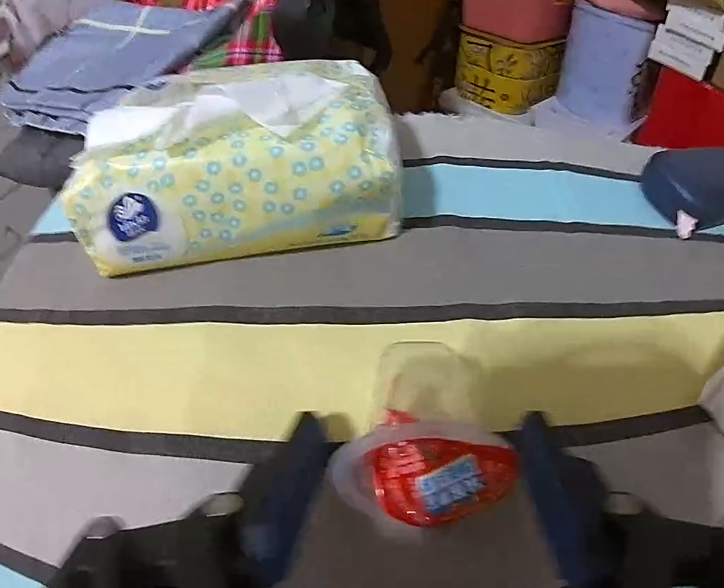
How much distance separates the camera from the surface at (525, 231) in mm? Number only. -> 177
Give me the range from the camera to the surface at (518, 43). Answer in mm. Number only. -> 716
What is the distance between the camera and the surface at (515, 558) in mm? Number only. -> 93
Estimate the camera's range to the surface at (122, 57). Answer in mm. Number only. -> 422
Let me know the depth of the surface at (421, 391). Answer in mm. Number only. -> 126
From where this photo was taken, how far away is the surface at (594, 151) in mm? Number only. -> 223
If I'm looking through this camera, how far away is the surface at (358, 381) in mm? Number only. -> 131
